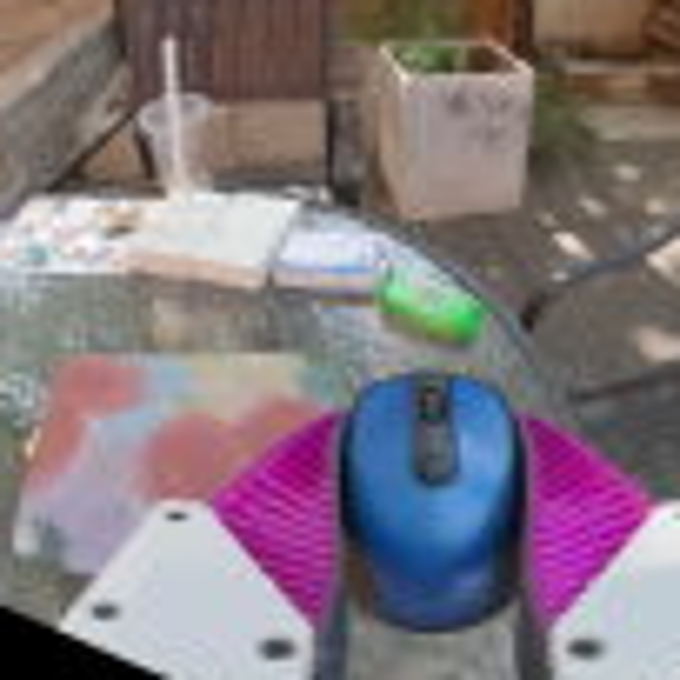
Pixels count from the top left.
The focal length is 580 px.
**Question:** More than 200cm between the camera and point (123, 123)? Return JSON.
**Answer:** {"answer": false}

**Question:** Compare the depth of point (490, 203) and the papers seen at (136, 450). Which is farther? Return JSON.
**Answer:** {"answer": "point (490, 203)"}

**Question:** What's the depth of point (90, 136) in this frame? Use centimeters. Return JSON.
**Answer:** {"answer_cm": 207.0}

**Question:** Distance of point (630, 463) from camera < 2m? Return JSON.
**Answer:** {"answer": true}

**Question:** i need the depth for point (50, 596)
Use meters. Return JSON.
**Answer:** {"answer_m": 0.330}

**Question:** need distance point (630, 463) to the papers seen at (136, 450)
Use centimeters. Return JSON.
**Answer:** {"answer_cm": 67.2}

